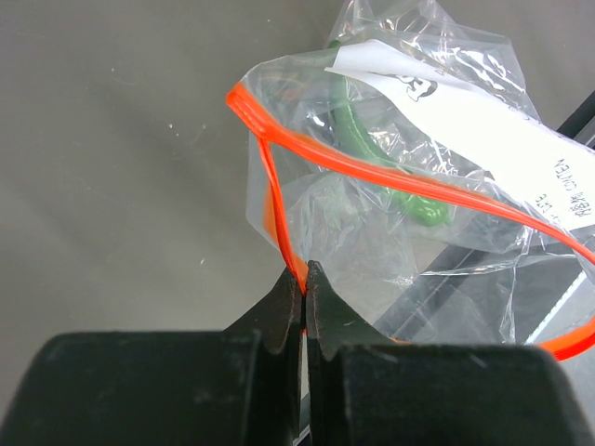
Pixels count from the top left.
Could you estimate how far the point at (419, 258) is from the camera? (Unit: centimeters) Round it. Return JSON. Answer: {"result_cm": 32}
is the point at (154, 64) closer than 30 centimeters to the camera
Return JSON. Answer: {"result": true}
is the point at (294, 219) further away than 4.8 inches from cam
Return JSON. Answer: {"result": true}
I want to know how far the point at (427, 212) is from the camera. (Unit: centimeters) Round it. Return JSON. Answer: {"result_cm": 31}
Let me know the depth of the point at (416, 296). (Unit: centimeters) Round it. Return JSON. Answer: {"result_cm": 33}
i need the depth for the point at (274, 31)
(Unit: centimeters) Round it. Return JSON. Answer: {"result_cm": 25}
